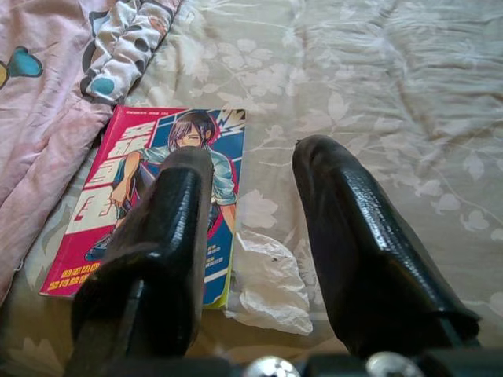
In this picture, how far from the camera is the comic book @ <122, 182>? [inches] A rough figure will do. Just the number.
11
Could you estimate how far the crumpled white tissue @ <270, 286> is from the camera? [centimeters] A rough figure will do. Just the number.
24
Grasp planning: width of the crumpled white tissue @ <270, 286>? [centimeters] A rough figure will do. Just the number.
6
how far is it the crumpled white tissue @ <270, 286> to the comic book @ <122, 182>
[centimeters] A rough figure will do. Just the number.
16
